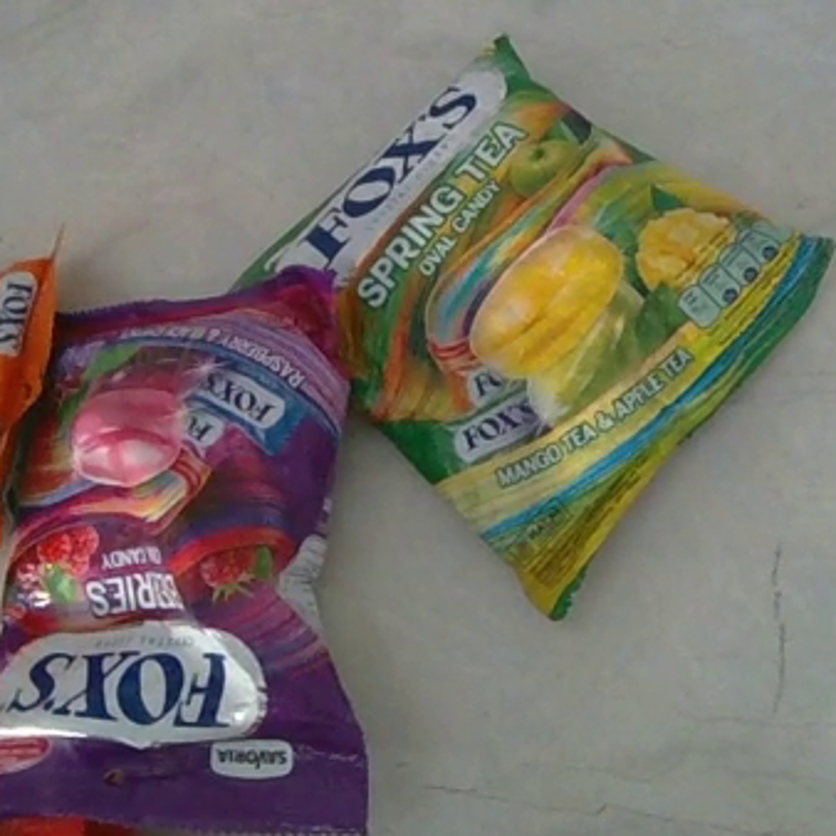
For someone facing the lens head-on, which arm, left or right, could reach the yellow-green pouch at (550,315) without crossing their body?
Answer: left
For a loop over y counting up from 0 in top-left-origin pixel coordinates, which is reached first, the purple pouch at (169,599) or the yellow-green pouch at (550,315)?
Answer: the yellow-green pouch
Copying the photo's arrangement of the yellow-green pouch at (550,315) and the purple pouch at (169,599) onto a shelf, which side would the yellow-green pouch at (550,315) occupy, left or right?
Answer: right
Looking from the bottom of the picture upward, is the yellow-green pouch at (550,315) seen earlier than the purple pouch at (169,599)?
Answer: no
